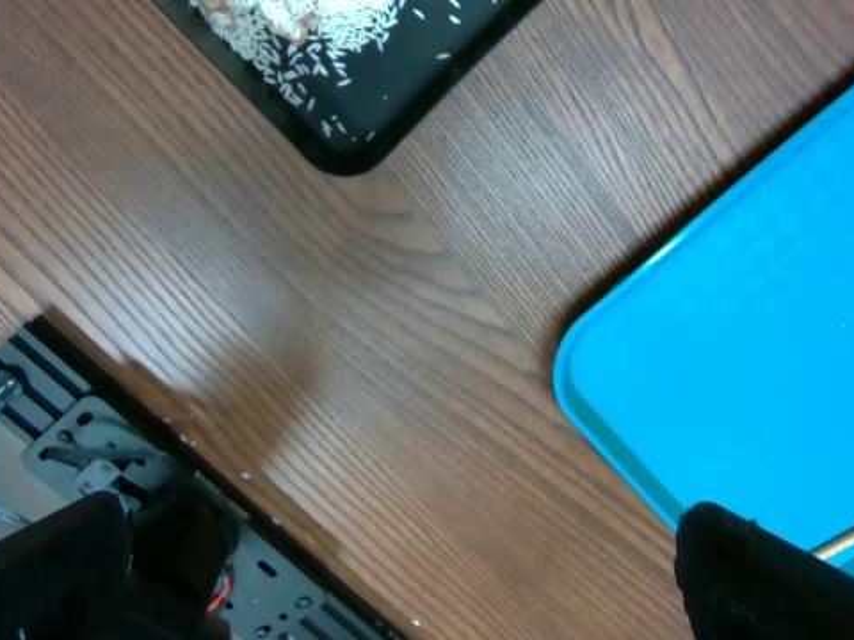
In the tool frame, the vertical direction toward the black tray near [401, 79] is up.
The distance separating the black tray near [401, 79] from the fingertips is 26.2 cm.
